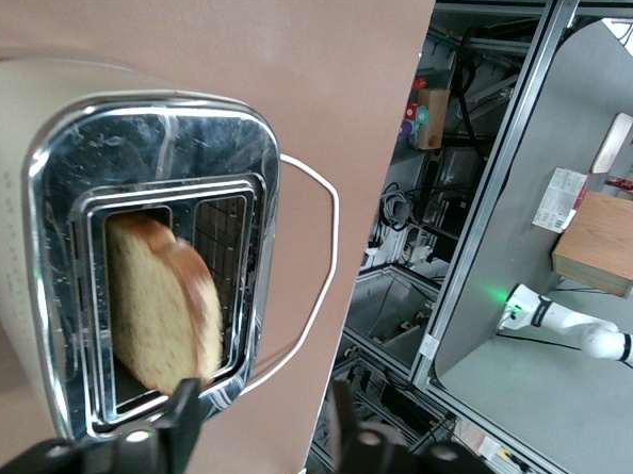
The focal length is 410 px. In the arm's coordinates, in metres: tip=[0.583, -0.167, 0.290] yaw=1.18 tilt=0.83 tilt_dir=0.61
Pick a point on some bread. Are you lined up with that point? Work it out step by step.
Bread: at (165, 309)
Spot straight below the gripper: (193, 334)
Gap right in the picture ≈ -0.003 m
Gap up in the picture ≈ 0.004 m
Picture right, in the arm's axes = (cos(yaw), sin(yaw)) = (cos(1.18), sin(1.18)) = (0.381, 0.925)
Picture up, in the arm's axes = (-sin(yaw), cos(yaw)) = (-0.925, 0.381)
Move = gap right × picture right + gap up × picture up = -0.003 × (0.381, 0.925) + 0.004 × (-0.925, 0.381) = (-0.005, -0.001) m
New position = tip + move = (0.583, -0.167) + (-0.005, -0.001) = (0.578, -0.168) m
Length of the move = √((-0.005)² + (-0.001)²) = 0.005 m
Lined up (within 0.02 m)? 0.005 < 0.02, so yes
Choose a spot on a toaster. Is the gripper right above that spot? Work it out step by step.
Toaster: at (75, 143)
Spot straight below the gripper: (193, 334)
Gap right in the picture ≈ -0.014 m
Gap up in the picture ≈ 0.084 m
Picture right, in the arm's axes = (cos(yaw), sin(yaw)) = (cos(1.18), sin(1.18)) = (0.381, 0.925)
Picture up, in the arm's axes = (-sin(yaw), cos(yaw)) = (-0.925, 0.381)
Move = gap right × picture right + gap up × picture up = -0.014 × (0.381, 0.925) + 0.084 × (-0.925, 0.381) = (-0.083, 0.019) m
New position = tip + move = (0.583, -0.167) + (-0.083, 0.019) = (0.500, -0.148) m
Length of the move = √((-0.083)² + 0.019²) = 0.085 m
Lined up (within 0.02 m)? 0.085 ≥ 0.02, so no
